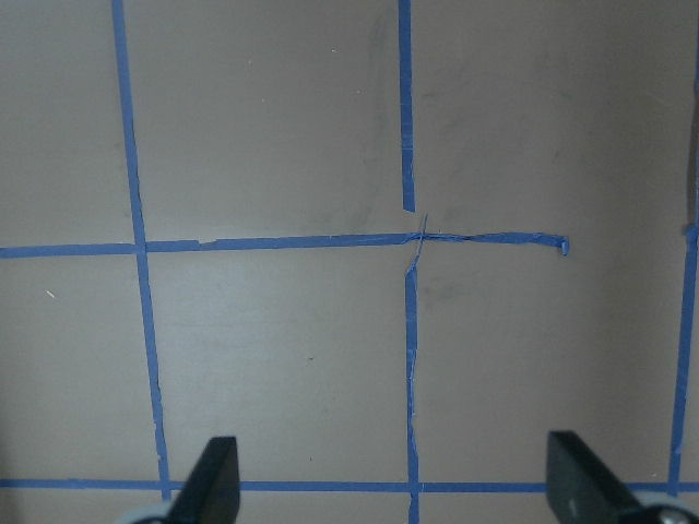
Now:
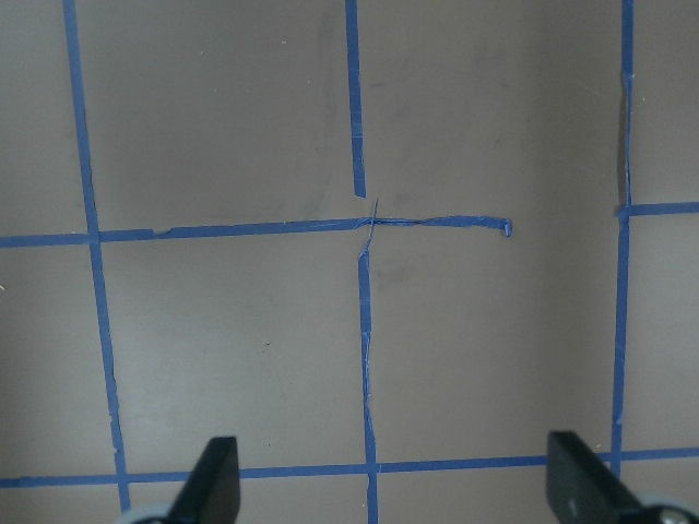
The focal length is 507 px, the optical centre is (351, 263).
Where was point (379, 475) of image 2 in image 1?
[421, 494]
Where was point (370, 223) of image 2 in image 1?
[419, 238]
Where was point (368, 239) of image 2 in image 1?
[416, 255]
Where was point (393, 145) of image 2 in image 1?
[445, 158]
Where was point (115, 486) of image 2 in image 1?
[158, 492]
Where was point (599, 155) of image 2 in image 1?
[667, 170]
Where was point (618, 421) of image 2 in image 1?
[677, 451]
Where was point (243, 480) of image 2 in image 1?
[284, 492]
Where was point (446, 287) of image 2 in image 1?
[496, 306]
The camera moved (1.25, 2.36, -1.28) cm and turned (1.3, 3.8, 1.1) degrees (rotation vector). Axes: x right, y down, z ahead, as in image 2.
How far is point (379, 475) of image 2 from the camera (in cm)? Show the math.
In image 1: (421, 494)
Lens distortion: small
With the camera's turn undone = (421, 494) rotated by (-1.3, -3.8, -1.1) degrees = (392, 505)
Disparity in y = 505 − 475 = 30 px
Pixels from centre = 505 − 263 = 242 px
Depth = (focal length × move down − pixels from centre × move ahead) ÷ disparity = (507 × 2.36 − 242 × (-1.28)) ÷ 30 = (1196.52 − (-309.76)) ÷ 30 = 1506.28 ÷ 30 = 50.2 cm
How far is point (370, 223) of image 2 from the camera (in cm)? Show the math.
In image 1: (419, 238)
Lens distortion: small
With the camera's turn undone = (419, 238) rotated by (-1.3, -3.8, -1.1) degrees = (385, 249)
Disparity in y = 249 − 223 = 26 px
Pixels from centre = 249 − 263 = -14 px
Depth = (focal length × move down − pixels from centre × move ahead) ÷ disparity = (507 × 2.36 − (-14) × (-1.28)) ÷ 26 = (1196.52 − 17.92) ÷ 26 = 1178.6 ÷ 26 = 45.3 cm
